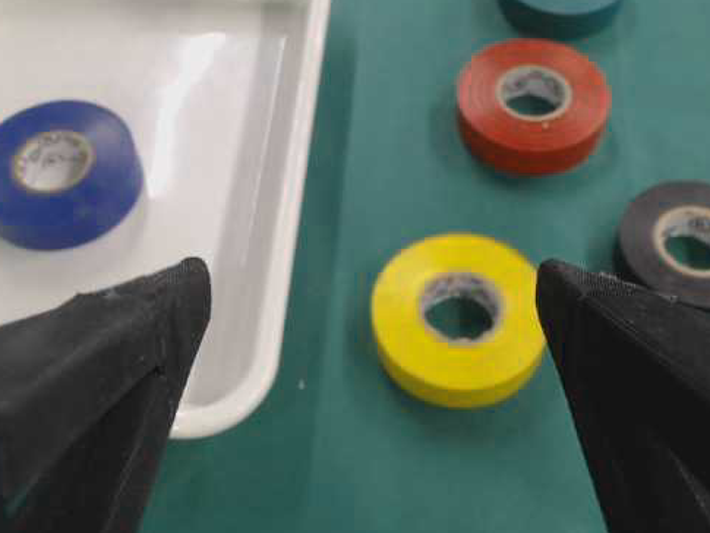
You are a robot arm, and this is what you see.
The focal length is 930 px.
* **the spot at pixel (709,341) camera depth (inches):** 4.5
* **the spot at pixel (290,65) depth estimate (inches):** 19.2
* **camera-to-spot at pixel (448,18) distance (inches):** 20.2
* **depth difference (the spot at pixel (407,186) farther than the spot at pixel (398,365)) (inches):** 2.8
